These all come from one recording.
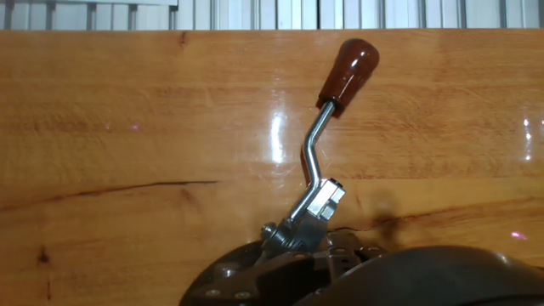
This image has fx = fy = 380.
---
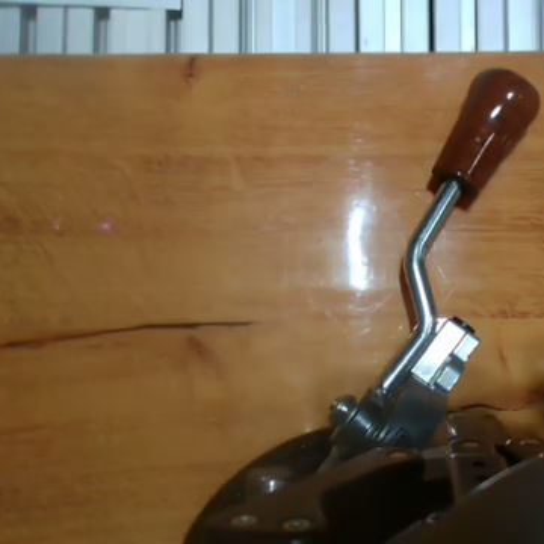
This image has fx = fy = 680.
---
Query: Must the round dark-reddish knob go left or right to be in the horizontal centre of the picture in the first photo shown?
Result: left
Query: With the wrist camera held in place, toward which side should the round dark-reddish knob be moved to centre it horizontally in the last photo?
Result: left
